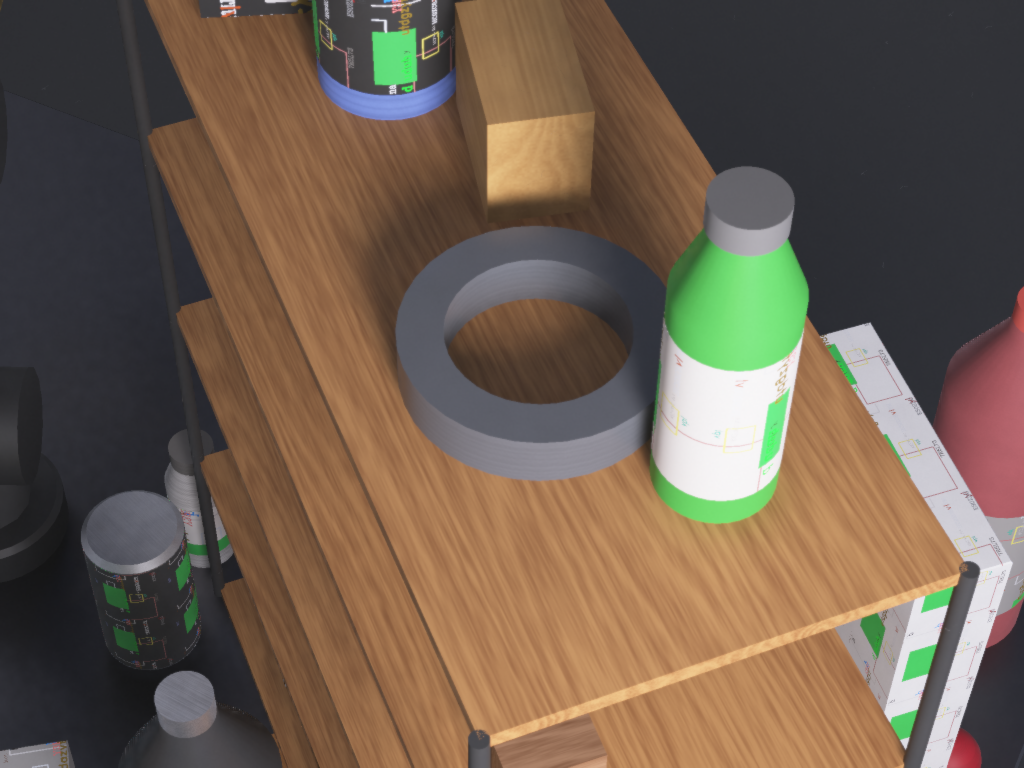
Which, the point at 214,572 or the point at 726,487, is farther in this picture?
the point at 214,572

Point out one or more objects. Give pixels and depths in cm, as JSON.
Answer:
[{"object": "bottle", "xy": [729, 352], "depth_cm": 77.7}]

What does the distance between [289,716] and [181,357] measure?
274 millimetres

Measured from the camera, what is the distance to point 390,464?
0.87m

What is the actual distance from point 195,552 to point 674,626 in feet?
2.51

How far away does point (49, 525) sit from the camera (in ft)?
5.03

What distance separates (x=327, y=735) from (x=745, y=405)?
22.14 inches

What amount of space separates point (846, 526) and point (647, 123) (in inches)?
9.11

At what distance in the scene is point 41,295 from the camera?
170.9 cm

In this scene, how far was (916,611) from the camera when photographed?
3.978ft

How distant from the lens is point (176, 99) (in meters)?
2.92

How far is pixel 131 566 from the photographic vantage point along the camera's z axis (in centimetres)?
140.4

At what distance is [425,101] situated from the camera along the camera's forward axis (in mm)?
992

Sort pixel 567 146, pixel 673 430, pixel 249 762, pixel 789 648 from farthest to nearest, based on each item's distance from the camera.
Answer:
pixel 249 762
pixel 789 648
pixel 567 146
pixel 673 430

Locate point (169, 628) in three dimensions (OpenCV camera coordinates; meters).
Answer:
(-0.226, 0.161, 1.463)

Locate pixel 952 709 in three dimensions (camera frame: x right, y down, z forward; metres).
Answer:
(0.262, 0.194, 1.321)

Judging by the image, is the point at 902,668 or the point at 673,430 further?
the point at 902,668

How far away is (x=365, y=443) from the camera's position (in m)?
0.88
